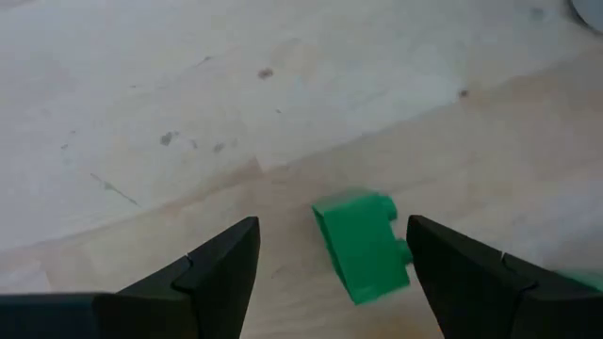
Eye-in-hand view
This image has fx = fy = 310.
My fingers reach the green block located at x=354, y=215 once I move 0.007 m to the right, 0.006 m up and 0.003 m back.
